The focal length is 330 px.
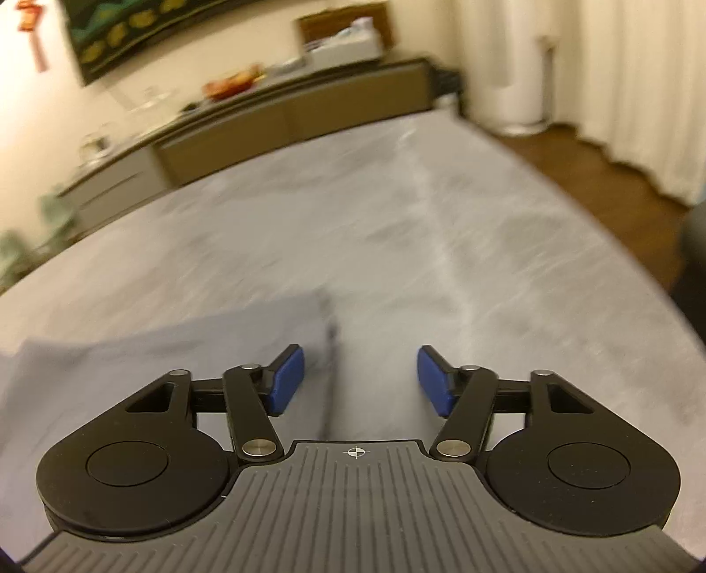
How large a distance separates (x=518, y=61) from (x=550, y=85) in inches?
11.11

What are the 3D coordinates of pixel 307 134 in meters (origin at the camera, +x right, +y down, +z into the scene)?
(-0.216, -0.636, 1.256)

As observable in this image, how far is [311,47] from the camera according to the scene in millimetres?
1066

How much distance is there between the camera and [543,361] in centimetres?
15.2

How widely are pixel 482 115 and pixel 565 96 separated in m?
0.493

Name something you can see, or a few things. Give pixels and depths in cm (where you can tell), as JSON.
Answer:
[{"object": "cream wall", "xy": [52, 109]}, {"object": "brown wooden floor", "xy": [586, 172], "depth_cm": 116.0}]

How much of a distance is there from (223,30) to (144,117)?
0.581m

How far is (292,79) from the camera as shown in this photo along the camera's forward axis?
110.2 cm

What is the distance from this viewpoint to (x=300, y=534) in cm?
4.2

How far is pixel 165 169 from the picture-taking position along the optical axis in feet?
3.855

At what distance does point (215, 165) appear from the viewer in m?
1.234

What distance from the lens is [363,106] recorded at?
122.7cm

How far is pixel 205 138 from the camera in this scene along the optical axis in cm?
114.5

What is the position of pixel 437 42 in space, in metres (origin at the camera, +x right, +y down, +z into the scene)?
(0.412, -1.300, 1.361)

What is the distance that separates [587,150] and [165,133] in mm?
1966

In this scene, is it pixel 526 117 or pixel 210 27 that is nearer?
pixel 210 27
